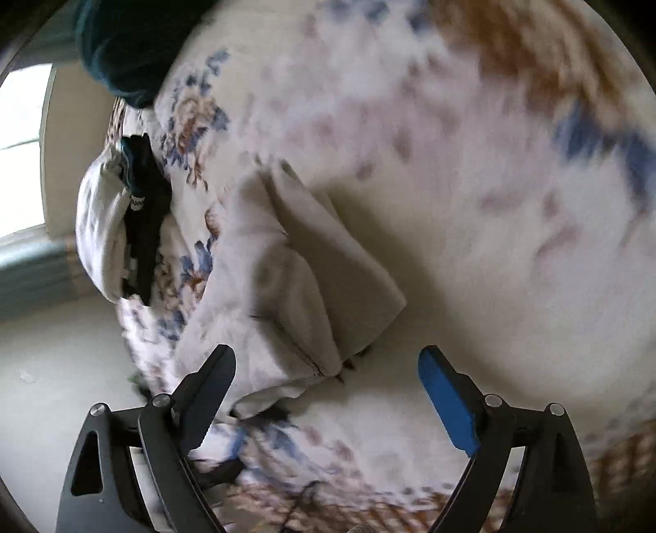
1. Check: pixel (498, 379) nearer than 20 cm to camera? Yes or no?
Yes
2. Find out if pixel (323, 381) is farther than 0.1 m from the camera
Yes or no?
Yes
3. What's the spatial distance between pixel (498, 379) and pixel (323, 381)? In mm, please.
138 mm
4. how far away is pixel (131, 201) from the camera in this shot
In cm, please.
31.9 cm
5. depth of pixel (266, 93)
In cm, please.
18.5 cm
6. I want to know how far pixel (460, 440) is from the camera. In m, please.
0.063 m
